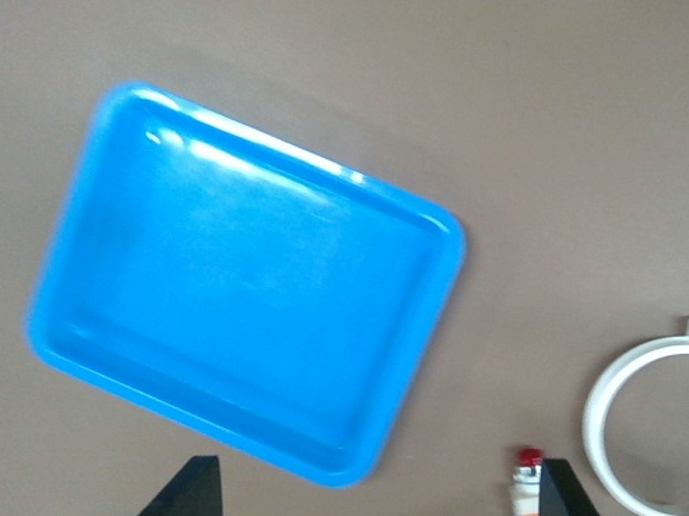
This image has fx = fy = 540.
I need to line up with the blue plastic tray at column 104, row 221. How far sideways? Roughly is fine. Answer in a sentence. The lateral shift required before the jaws line up with the blue plastic tray is 11 inches to the left.
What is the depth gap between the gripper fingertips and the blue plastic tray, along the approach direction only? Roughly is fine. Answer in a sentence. The gripper's remaining advance to be level with the blue plastic tray is 13 inches.
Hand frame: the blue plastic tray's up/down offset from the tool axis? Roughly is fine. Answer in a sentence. The TCP, moving up or down in the tool frame to center on the blue plastic tray, needs to go 4 inches up.
